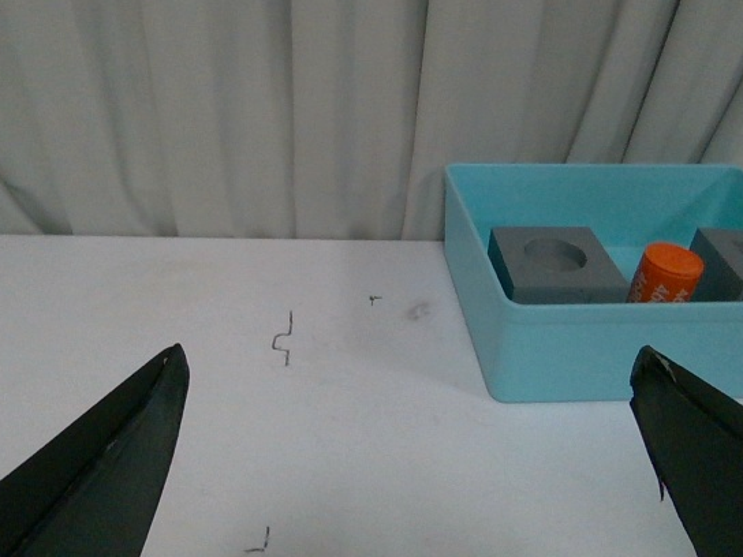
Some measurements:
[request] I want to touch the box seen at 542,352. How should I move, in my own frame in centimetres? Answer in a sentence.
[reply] The hand-frame displacement from the fingertips to the box seen at 542,352 is 13.0 centimeters right, 19.6 centimeters down and 21.7 centimeters forward.
